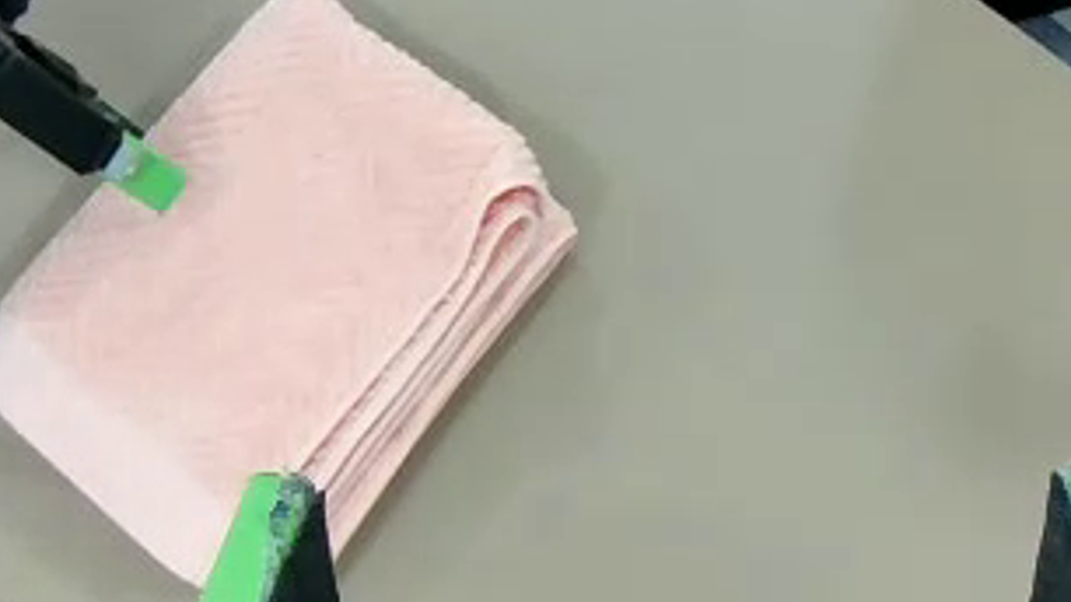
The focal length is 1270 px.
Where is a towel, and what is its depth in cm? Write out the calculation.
Pixel: (288, 278)
Edge pixels: (108, 512), (437, 77)
Span in the image = √((437 − 108)² + (512 − 77)²) = 545 px
Real span ≈ 25.9 cm
Depth = focal length × real span / span in the image = 1270 × 25.9 / 545 = 60.4 cm
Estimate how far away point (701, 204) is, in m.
0.661
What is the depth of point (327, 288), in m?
0.580
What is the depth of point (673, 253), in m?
0.653
